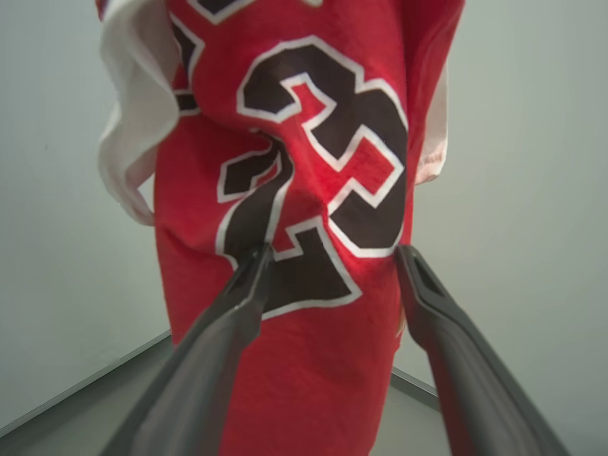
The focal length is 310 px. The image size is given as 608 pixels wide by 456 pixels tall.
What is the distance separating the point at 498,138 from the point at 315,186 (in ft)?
1.617

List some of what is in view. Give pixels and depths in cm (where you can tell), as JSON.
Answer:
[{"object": "pale grey wall", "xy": [583, 189], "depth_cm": 42.9}, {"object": "red jersey", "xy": [298, 354]}]

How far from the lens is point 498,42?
0.432 metres

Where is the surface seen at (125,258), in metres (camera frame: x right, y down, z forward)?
(-0.334, 0.058, 0.597)

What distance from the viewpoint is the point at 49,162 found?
17.73 inches

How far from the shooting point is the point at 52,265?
0.496 metres

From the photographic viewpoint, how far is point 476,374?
0.061 m

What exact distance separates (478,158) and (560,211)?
149 mm

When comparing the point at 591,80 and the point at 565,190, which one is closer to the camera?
the point at 591,80

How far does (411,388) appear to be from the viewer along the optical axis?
2.366 feet

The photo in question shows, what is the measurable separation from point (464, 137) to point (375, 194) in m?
0.472

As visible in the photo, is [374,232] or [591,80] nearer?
[374,232]

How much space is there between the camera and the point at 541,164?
0.450 metres

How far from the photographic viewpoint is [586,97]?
1.302 feet

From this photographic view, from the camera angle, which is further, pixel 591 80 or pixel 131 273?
pixel 131 273

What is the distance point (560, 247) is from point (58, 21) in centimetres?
79.6

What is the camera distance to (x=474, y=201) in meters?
0.518

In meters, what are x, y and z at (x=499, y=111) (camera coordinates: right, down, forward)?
(0.305, -0.182, 0.459)
